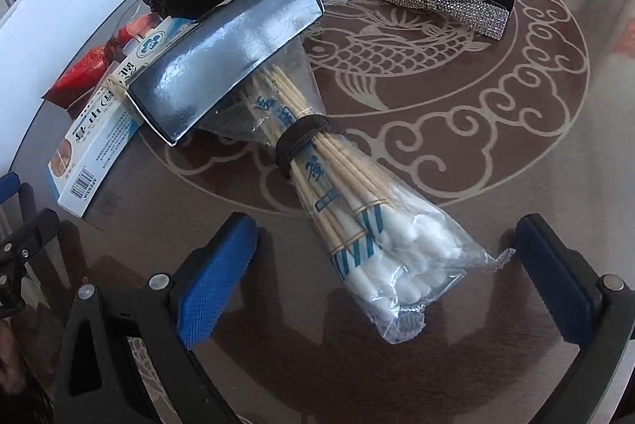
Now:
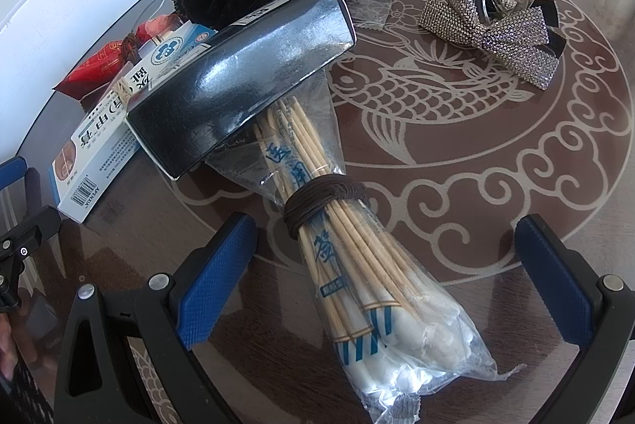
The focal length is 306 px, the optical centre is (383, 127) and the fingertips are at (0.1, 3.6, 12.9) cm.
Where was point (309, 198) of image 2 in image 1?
[296, 133]
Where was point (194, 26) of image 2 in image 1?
[174, 20]
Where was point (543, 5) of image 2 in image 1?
out of view
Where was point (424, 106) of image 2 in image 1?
[390, 62]
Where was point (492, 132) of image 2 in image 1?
[454, 78]
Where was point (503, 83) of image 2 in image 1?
[460, 38]
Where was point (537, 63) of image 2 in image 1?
[489, 16]
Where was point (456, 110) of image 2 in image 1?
[419, 63]
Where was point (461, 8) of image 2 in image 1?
out of view
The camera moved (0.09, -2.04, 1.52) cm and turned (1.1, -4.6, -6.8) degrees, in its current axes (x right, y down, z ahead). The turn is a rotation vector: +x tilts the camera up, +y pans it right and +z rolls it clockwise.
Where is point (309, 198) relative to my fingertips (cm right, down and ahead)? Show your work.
Same point in image 1: (296, 133)
Lens distortion: small
With the camera's turn undone = (296, 133) rotated by (-1.1, 4.6, 6.8) degrees = (322, 130)
Disparity in y = 130 − 198 = -68 px
Pixels from centre = 130 − 127 = 3 px
Depth = (focal length × move down − pixels from centre × move ahead) ÷ disparity = (306 × (-2.04) − 3 × 1.52) ÷ (-68) = (-624.24 − 4.56) ÷ (-68) = -628.8 ÷ (-68) = 9.2 cm
Right of the camera = (x − centre x) × depth ÷ focal length = (309 − 383) × 9.2 ÷ 306 = -2.2 cm
Down from the camera = (y − centre y) × depth ÷ focal length = (198 − 127) × 9.2 ÷ 306 = 2.1 cm
Offset = (right, down, depth) − fingertips = (-2.2, 2.1, 9.2) − (0.1, 3.6, 12.9) = (-2.3, -1.5, -3.7) cm
Between the fingers? no
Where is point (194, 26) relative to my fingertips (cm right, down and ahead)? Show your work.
Same point in image 1: (174, 20)
Lens distortion: too large to triangulate
Estimated depth ≈ 15.7 cm
Right of the camera ≈ -11.8 cm
Down from the camera ≈ -6.4 cm
Offset = (right, down, depth) − fingertips = (-11.8, -6.4, 15.7) − (0.1, 3.6, 12.9) = (-11.9, -10.0, 2.8) cm
Between the fingers? no
